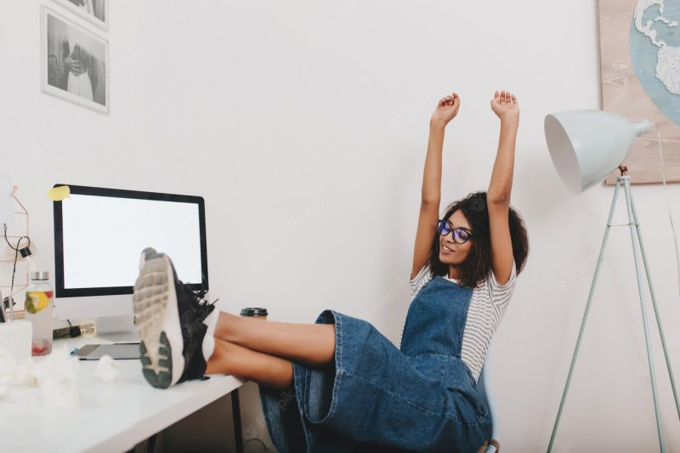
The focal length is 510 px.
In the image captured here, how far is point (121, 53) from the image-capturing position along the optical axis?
2.16 metres

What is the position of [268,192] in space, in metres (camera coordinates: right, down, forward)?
(-0.29, -0.14, 2.07)

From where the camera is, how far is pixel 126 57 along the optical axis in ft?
7.14

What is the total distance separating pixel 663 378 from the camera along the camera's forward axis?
1.67 m

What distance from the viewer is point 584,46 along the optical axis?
1.80m

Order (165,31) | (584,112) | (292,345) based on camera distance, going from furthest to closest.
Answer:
(165,31)
(584,112)
(292,345)

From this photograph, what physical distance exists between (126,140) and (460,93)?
139cm

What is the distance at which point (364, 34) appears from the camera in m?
2.01

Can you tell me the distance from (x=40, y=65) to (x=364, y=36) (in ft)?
3.82

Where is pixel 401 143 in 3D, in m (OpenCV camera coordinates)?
(0.24, -0.32, 1.95)

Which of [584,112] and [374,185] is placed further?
[374,185]

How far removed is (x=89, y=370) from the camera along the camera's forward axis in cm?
104

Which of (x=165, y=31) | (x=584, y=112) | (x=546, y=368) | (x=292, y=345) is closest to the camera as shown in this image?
(x=292, y=345)

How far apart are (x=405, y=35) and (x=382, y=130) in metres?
0.38

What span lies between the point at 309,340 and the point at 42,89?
1347mm

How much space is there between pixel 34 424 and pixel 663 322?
71.1 inches

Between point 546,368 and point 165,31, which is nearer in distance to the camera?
point 546,368

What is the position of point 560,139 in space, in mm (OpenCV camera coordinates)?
(693, -272, 1595)

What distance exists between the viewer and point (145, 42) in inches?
87.3

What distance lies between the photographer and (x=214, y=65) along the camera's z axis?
2.16 meters

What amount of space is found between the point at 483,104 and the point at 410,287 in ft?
2.38

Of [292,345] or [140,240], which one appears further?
[140,240]

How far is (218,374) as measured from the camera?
1.02 m
